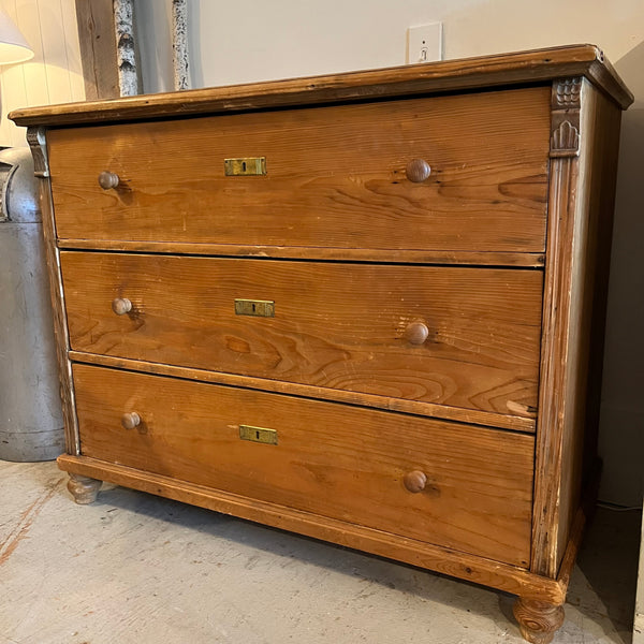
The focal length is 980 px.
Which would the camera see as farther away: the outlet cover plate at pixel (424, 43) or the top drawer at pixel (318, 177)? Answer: outlet cover plate
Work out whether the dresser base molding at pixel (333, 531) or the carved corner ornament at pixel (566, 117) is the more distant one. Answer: dresser base molding
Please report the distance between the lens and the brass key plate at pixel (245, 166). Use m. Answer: 1.71
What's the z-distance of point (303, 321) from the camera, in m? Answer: 1.72
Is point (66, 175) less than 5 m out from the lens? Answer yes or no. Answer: yes
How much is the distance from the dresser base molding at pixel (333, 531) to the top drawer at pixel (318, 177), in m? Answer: 0.63
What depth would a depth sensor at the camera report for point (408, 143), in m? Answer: 1.57
